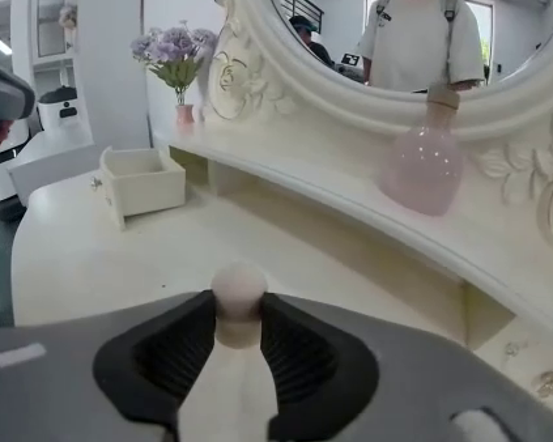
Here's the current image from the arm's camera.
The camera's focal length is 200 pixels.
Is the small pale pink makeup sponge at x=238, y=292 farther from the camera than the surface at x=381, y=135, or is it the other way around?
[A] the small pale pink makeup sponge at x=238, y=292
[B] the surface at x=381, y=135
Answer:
B
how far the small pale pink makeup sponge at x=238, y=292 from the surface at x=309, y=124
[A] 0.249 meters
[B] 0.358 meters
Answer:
A
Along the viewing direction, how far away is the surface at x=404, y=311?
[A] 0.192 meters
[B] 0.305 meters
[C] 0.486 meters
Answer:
A
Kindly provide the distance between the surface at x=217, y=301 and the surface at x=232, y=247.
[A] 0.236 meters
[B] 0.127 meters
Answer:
B
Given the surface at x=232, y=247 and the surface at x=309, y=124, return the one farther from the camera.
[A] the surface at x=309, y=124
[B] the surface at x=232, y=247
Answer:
A
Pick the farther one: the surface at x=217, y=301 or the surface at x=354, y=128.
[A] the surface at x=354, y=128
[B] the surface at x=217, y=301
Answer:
A
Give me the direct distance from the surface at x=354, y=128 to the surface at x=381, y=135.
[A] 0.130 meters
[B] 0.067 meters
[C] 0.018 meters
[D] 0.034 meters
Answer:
D
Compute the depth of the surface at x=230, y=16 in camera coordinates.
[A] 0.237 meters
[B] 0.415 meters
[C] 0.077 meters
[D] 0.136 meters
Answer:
A
